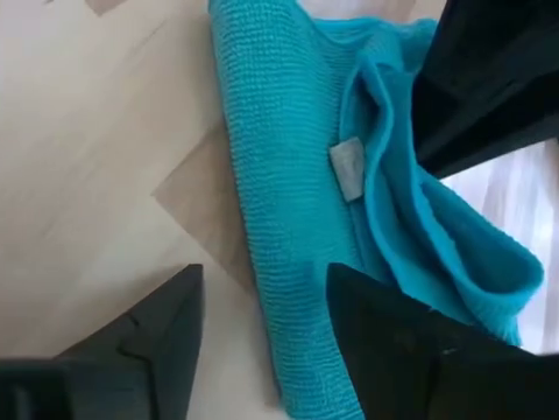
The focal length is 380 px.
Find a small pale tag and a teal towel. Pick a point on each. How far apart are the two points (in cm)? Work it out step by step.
Small pale tag: pixel (347, 152), depth ≈ 12.8 cm
Teal towel: pixel (316, 76), depth ≈ 12.4 cm
Offset in the image plane ≈ 2.7 cm
Depth offset = 12.8 - 12.4 = 0.4 cm
Distance = √(offset in the image plane² + depth offset²) = √(2.7² + 0.4²) = 2.7 cm
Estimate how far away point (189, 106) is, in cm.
11.5
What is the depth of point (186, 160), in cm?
11.2
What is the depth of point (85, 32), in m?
0.097
